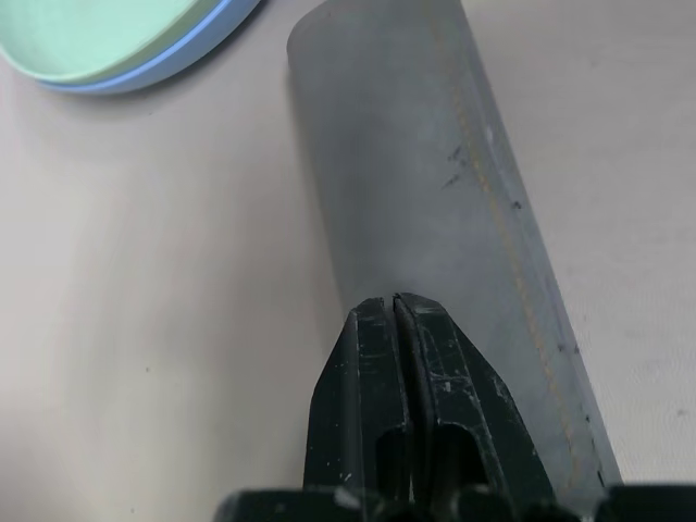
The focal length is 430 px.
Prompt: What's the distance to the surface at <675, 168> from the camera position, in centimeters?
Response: about 11.9 cm

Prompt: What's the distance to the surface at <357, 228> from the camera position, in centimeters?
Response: about 11.6 cm

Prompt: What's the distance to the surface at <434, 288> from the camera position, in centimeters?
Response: about 10.4 cm

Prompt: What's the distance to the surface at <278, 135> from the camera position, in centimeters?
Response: about 17.6 cm

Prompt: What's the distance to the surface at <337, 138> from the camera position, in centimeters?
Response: about 12.6 cm

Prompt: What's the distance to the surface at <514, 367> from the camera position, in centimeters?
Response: about 9.4 cm

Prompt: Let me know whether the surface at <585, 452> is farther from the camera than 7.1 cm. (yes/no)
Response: yes

